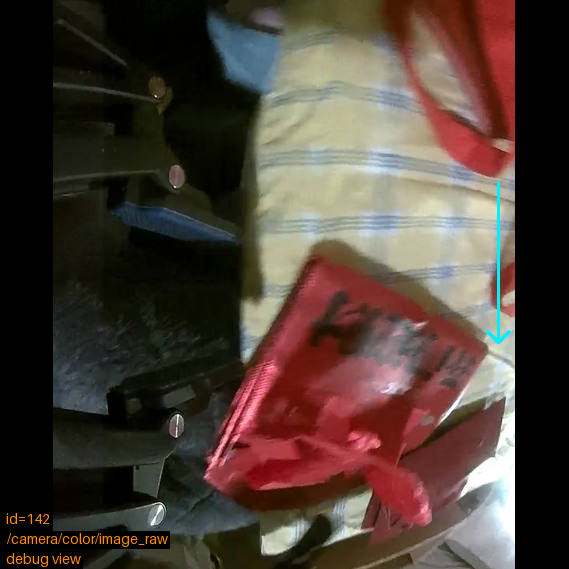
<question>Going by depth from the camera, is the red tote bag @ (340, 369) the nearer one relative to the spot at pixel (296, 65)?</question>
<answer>No</answer>
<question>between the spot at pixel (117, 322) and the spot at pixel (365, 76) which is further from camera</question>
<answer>The spot at pixel (117, 322)</answer>
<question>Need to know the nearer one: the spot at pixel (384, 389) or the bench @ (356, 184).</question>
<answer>The bench @ (356, 184)</answer>
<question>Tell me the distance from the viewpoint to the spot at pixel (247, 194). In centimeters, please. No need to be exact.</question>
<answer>13 cm</answer>
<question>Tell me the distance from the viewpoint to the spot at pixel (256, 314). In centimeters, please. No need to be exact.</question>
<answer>14 cm</answer>
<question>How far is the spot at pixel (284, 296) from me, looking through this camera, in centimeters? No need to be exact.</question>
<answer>14 cm</answer>
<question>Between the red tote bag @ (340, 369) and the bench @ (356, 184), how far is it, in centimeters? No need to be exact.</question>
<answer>10 cm</answer>
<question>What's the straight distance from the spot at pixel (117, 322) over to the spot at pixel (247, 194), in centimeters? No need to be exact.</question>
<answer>11 cm</answer>
